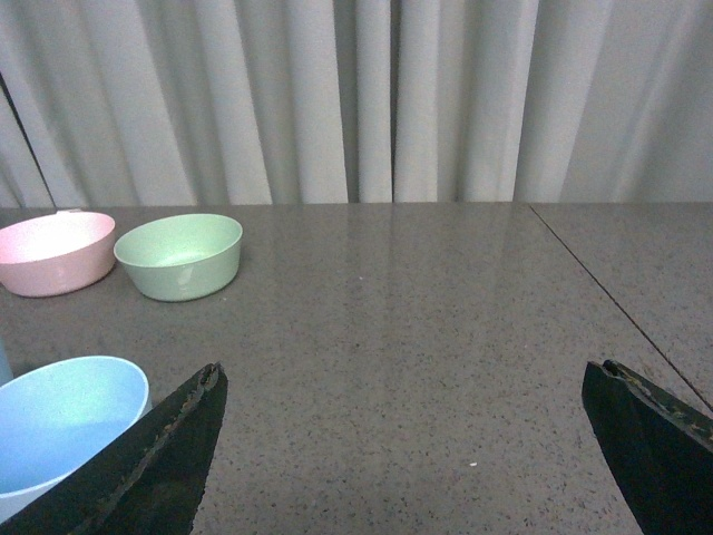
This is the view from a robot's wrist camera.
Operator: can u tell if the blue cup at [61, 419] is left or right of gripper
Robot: left
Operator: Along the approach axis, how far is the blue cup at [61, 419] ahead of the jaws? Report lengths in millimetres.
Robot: 80 mm
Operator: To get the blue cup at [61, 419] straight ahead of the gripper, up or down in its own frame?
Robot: down
